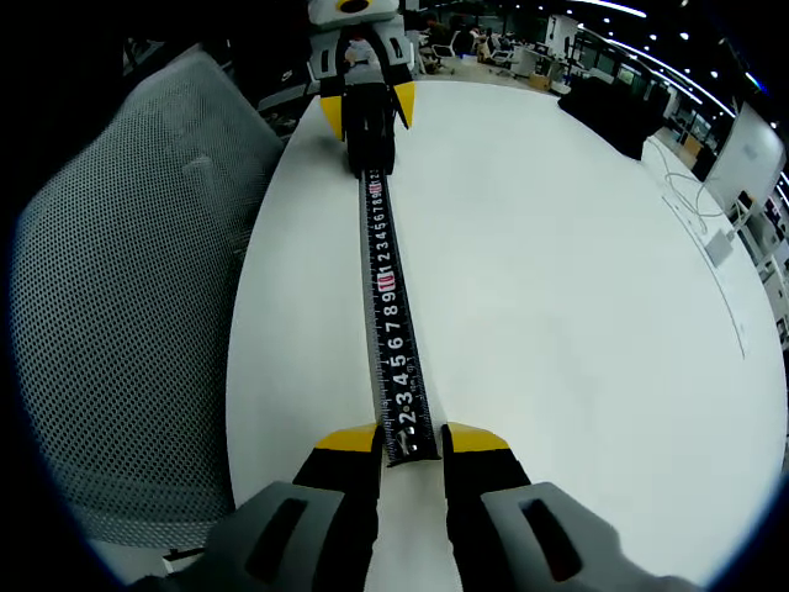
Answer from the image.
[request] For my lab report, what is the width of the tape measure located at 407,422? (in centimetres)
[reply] 2.4 cm.
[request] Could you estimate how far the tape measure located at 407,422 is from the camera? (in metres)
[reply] 0.116 m.
